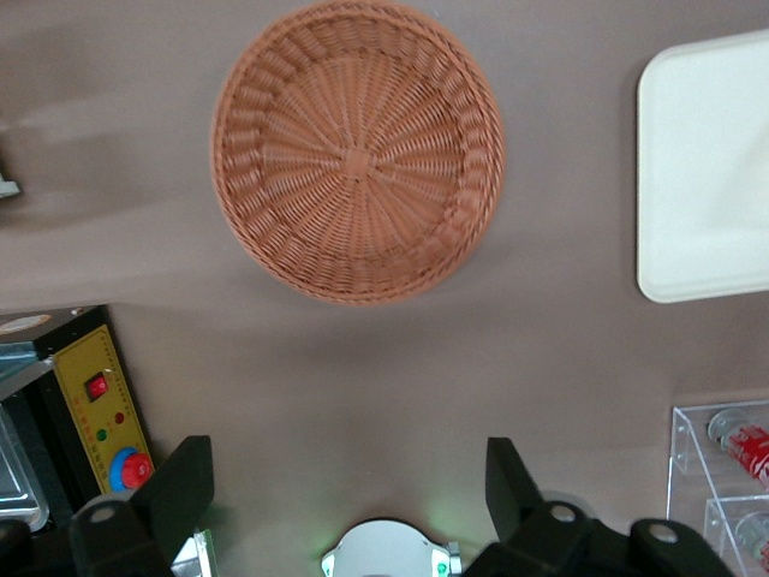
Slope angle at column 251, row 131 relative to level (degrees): 55 degrees
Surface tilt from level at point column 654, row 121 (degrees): 4 degrees
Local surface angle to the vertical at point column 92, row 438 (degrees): 1 degree
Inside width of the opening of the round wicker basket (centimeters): 27.4 cm
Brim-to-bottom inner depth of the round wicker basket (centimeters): 4.6 cm
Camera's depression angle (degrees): 72 degrees
